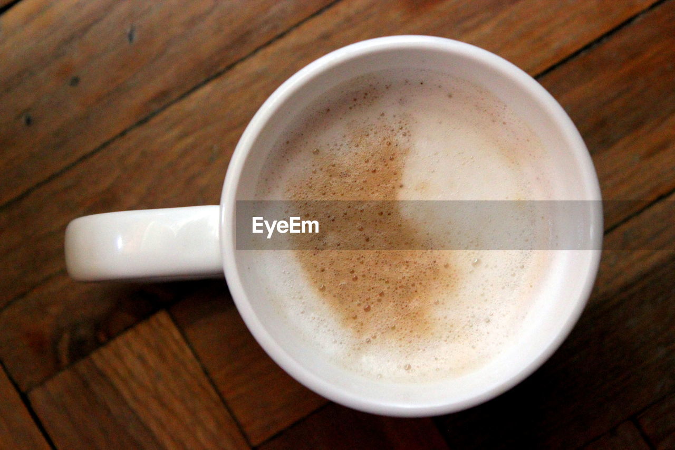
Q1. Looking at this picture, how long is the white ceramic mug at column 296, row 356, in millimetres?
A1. 118 millimetres end to end.

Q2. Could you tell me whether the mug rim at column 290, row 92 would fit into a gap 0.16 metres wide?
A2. yes

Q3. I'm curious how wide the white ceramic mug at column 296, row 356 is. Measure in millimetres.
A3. Around 79 millimetres across.

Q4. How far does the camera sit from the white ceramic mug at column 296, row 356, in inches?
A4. Roughly 5.9 inches from the viewpoint.

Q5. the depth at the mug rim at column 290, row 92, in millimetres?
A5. 143 millimetres from the camera.

